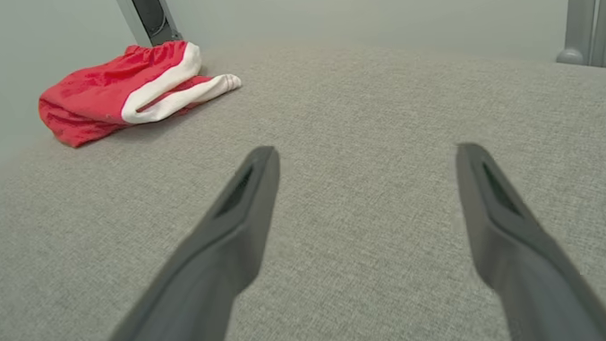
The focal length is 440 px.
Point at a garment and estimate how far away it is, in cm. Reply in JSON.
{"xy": [132, 89], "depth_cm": 41.1}
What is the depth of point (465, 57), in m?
0.44
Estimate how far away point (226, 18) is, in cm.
106.2
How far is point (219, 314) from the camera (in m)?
0.07
